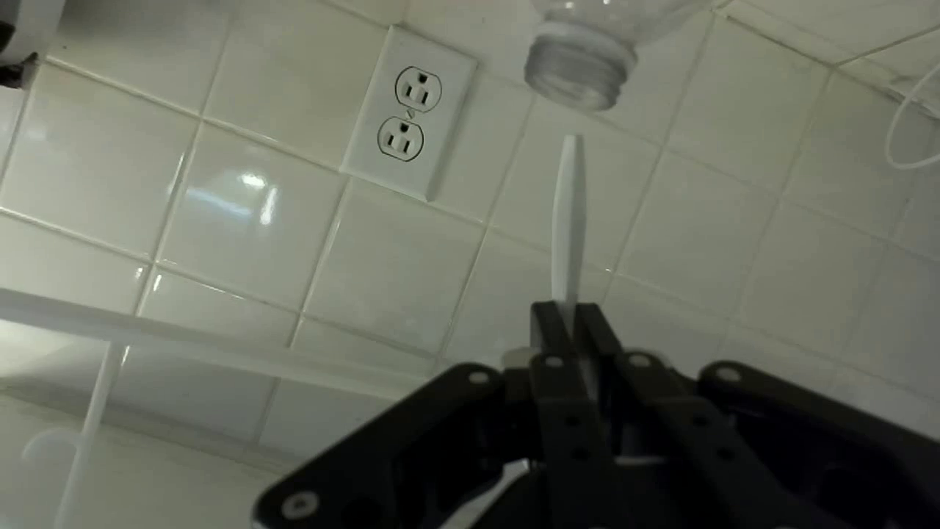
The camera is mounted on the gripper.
Question: Looking from the camera, on which side of the wall outlet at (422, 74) would you fail to find the bottle at (598, 65), left or right? Format: JSON
Answer: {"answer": "left"}

Question: Compared with the wall outlet, which side edge of the frame is the bottle at (598, 65) farther from, left or right? Format: JSON
Answer: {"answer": "left"}

Question: Suppose a lens blur is added that grows stronger with distance from the camera. Which of the bottle at (598, 65) or the wall outlet would be less blurred? Format: JSON
Answer: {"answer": "the bottle"}

